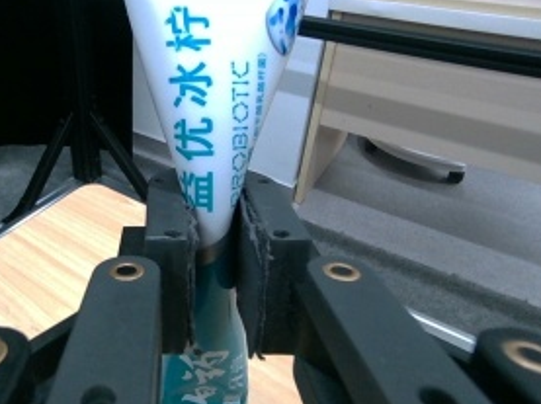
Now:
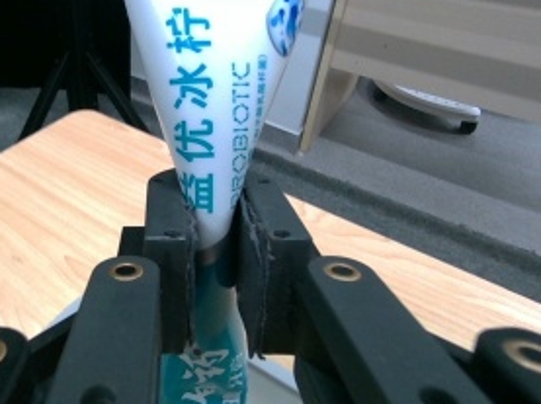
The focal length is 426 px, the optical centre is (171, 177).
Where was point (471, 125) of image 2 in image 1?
[458, 176]
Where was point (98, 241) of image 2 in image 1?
hidden
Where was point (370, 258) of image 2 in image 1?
hidden
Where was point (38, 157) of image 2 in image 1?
[51, 230]
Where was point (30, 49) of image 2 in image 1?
[36, 109]
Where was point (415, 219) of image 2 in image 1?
[408, 269]
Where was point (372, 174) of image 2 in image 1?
[365, 225]
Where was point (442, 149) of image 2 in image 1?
[432, 199]
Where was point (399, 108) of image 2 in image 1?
[389, 159]
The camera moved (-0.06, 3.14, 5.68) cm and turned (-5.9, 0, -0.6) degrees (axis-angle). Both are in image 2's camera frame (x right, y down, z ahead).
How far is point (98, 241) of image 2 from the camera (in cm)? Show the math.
Match in image 1: hidden, so can't triangulate
Depth by eye ≈ 36.4 cm
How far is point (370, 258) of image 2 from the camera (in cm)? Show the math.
Match in image 1: hidden, so can't triangulate
Depth by eye ≈ 35.5 cm
